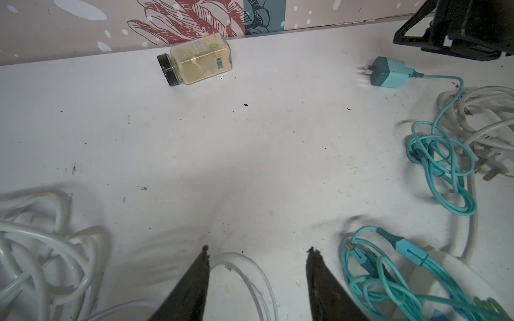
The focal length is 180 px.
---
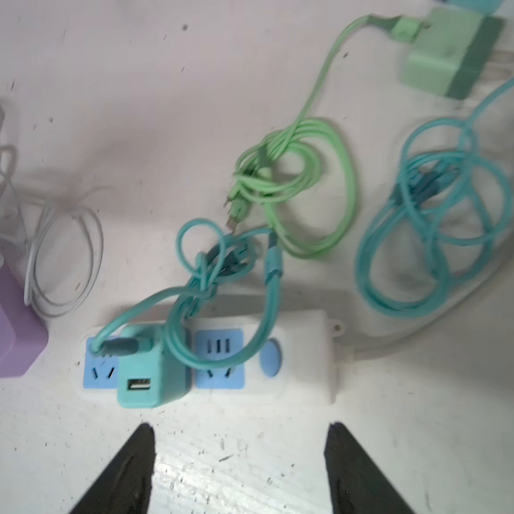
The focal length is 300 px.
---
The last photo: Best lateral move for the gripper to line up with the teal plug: left.
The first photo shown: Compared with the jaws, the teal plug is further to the right in the image.
